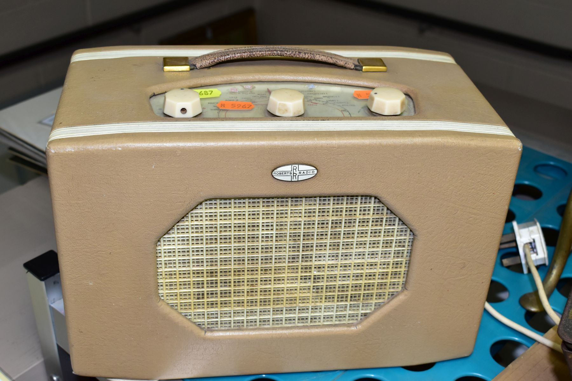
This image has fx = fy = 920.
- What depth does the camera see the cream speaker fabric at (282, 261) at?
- 65 cm.
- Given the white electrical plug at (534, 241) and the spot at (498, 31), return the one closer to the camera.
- The white electrical plug at (534, 241).
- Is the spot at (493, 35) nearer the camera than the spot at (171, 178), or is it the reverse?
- The spot at (171, 178).
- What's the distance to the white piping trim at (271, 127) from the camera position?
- 61 cm.
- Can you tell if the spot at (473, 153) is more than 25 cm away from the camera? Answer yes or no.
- Yes.
